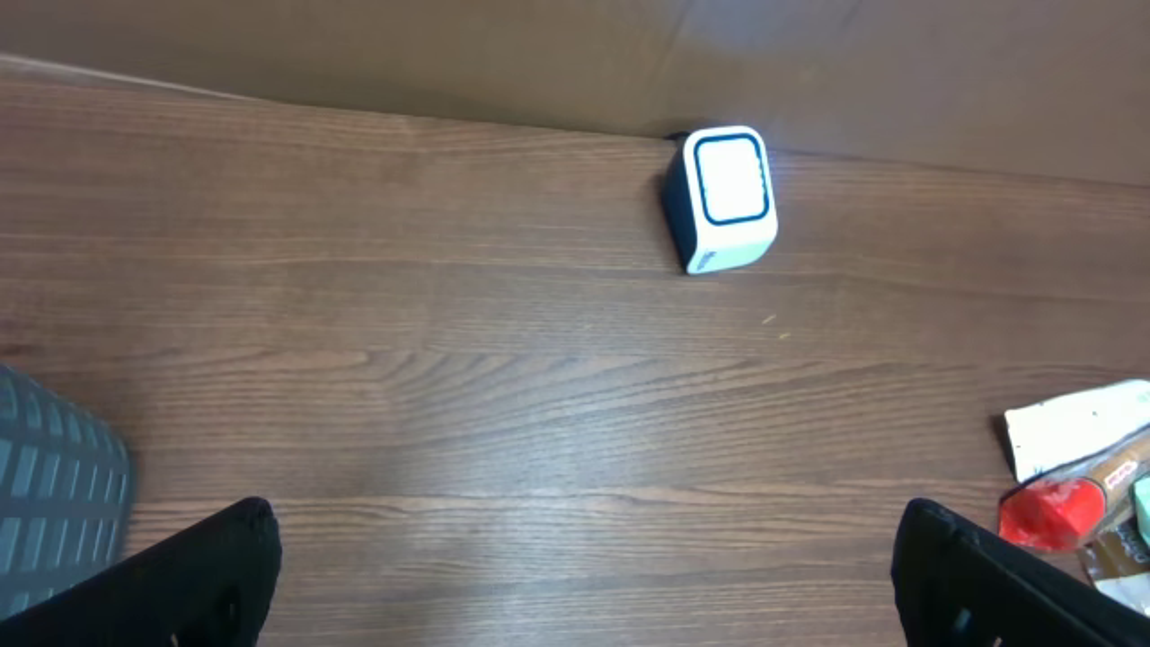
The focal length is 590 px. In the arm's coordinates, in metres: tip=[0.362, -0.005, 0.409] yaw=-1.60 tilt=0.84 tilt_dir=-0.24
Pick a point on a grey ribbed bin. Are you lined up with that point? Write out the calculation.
Grey ribbed bin: at (65, 466)
Where the gripper would land, going straight down: (463, 541)
Gap right in the image ~ -0.240 m
Gap up in the image ~ 0.039 m
Image right, in the arm's axes = (cos(yaw), sin(yaw)) = (cos(-1.60), sin(-1.60)) = (-0.029, -1.000)
Image up, in the arm's axes = (-sin(yaw), cos(yaw)) = (1.000, -0.029)
Move = gap right * image right + gap up * image up = -0.240 * (-0.029, -1.000) + 0.039 * (1.000, -0.029) = (0.046, 0.239) m
Target = tip + move = (0.362, -0.005) + (0.046, 0.239) = (0.408, 0.234) m
Distance to move = sqrt(0.046**2 + 0.239**2) = 0.243 m
Lined up (within 0.02 m)? 0.243 >= 0.02, so no
